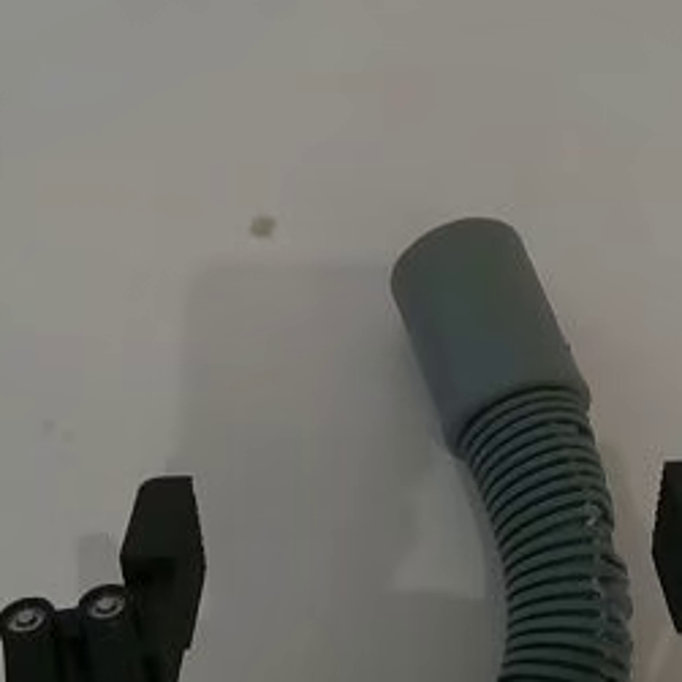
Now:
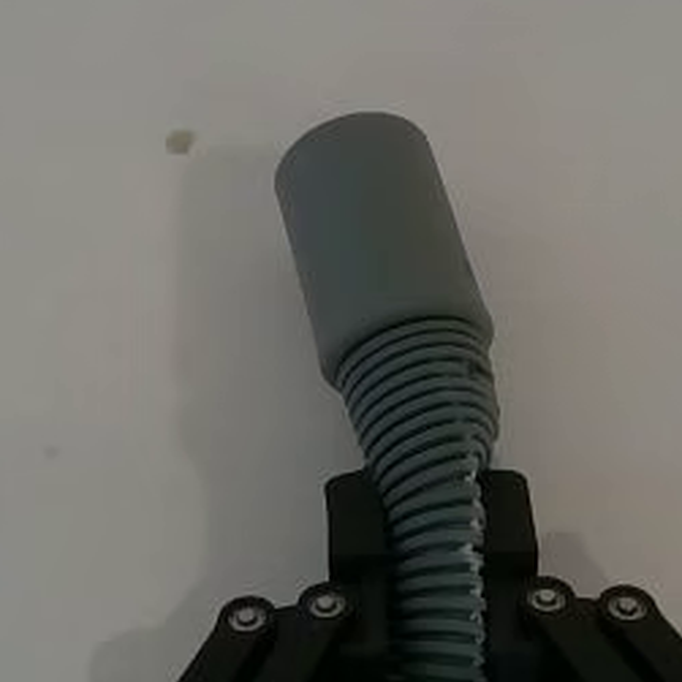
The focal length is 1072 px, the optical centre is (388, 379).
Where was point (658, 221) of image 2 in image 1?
out of view
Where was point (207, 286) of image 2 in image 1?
[285, 357]
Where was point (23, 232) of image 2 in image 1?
[120, 301]
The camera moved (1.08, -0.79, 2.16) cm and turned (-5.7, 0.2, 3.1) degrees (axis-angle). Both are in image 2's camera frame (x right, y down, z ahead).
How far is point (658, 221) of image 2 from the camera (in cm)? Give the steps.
Same point in image 1: out of view, so can't triangulate
Depth ≈ 19.7 cm
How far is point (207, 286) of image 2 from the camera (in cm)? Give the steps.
Same point in image 1: (285, 357)
Lens distortion: small
Corrected for the turn = (285, 357) rotated by (5.7, -0.2, -3.1) degrees = (277, 256)
Parallax in x = 277 - 207 = 70 px
Pixels from centre = 277 - 388 = -111 px
Depth = (focal length · move right - pixels from centre · move ahead) / parallax = (1072 · 1.08 - (-111) · 2.16) / 70 = (1157.76 - (-239.76)) / 70 = 1397.52 / 70 = 20.0 cm
